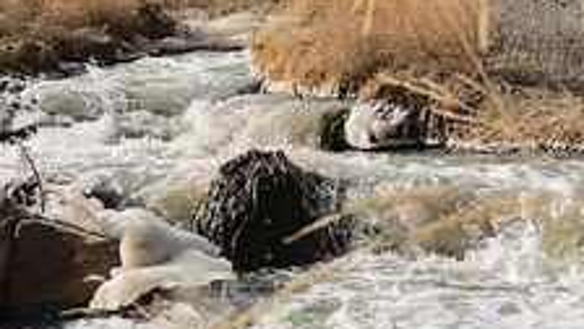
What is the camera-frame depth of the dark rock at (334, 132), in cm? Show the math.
Edge pixels: (334, 108), (334, 151)
Real span parallel to the image plane: about 28.1 cm
Apparent span = 151 - 108 = 43 px
Focal length: about 1300 px
Depth = focal length * real span / apparent span = 1300 * 28.1 / 43 = 849.5 cm
